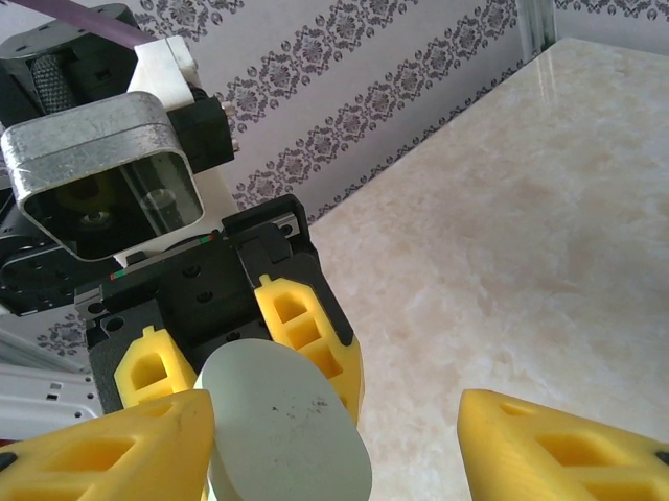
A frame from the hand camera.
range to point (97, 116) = 11 cm
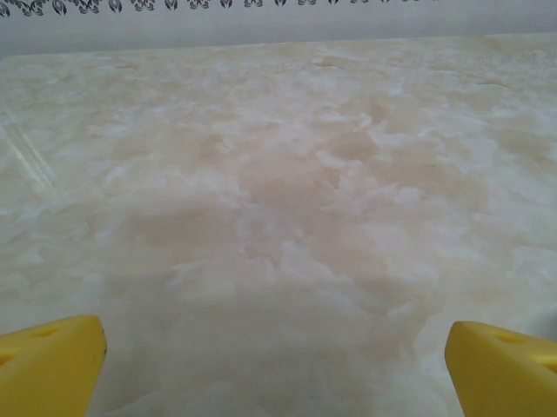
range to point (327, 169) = 25 cm
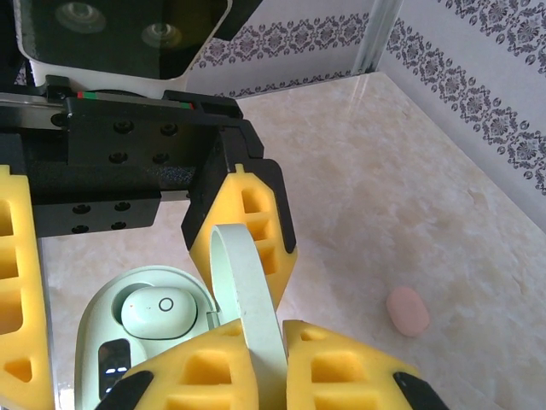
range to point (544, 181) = 53 cm
